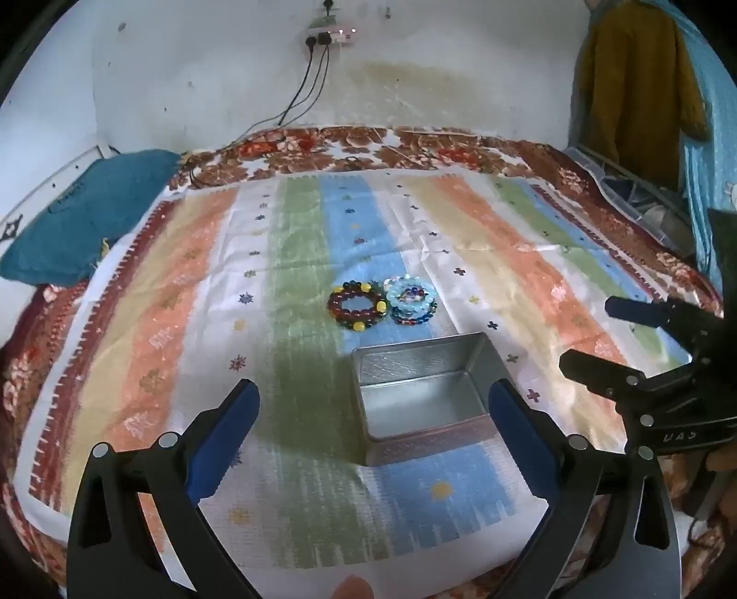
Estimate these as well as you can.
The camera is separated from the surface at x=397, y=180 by 70.7 centimetres.
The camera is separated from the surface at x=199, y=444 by 6.4 centimetres.
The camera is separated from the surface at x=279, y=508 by 18.7 centimetres.
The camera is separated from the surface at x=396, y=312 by 37.8 centimetres.
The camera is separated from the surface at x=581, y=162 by 92.1 centimetres.
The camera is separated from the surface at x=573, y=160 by 92.1 centimetres.
